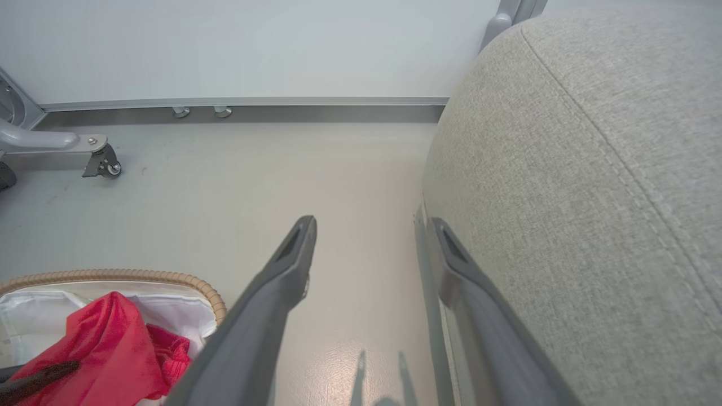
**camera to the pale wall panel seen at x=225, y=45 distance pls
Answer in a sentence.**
The pale wall panel seen at x=225, y=45 has a depth from the camera of 48 centimeters.

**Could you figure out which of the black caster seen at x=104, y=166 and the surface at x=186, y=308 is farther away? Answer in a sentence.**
Between the black caster seen at x=104, y=166 and the surface at x=186, y=308, the more distant from the lens is the black caster seen at x=104, y=166.

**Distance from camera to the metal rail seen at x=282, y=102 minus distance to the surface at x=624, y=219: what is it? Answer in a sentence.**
Depth-wise, the metal rail seen at x=282, y=102 exceeds the surface at x=624, y=219 by 46 centimeters.

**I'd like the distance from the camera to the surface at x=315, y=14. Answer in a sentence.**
From the lens, the surface at x=315, y=14 is about 45 centimeters away.

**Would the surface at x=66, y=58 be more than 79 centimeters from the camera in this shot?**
No.

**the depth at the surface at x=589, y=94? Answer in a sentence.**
From the viewpoint of this photo, the surface at x=589, y=94 is 15 centimeters away.

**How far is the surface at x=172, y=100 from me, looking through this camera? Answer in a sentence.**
The surface at x=172, y=100 sits 57 centimeters from the camera.

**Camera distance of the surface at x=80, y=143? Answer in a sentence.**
The photo places the surface at x=80, y=143 at a depth of 51 centimeters.

